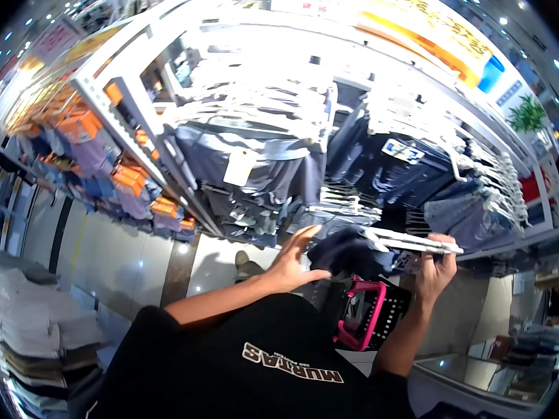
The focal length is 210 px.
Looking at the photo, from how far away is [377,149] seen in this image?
455mm

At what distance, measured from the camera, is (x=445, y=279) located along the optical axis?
0.270 meters

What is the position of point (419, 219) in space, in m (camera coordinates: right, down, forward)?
(0.608, 0.035, 0.784)

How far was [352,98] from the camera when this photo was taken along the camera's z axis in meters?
0.482

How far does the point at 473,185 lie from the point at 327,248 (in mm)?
474

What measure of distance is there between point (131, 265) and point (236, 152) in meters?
1.796

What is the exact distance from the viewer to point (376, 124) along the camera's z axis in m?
0.378

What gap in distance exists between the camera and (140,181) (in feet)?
1.835

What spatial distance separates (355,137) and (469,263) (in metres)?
2.684

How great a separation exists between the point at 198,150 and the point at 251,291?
30.5 cm

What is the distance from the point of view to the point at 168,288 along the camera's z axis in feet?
4.885

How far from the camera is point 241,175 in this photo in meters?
0.443

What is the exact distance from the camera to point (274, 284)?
39.3cm

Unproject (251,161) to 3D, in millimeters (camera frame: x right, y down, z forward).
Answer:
(-55, -97, 417)

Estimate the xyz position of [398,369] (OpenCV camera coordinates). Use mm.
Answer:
(260, 337, 308)

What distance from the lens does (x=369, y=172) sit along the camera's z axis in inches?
21.63
